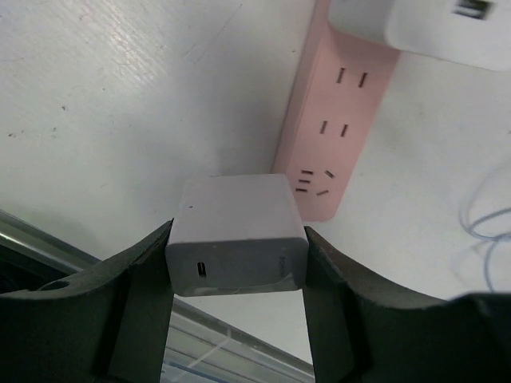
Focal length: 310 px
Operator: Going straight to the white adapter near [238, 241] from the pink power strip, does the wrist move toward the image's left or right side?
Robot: left
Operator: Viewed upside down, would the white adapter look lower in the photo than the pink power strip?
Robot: no
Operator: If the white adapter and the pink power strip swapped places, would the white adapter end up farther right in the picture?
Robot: yes
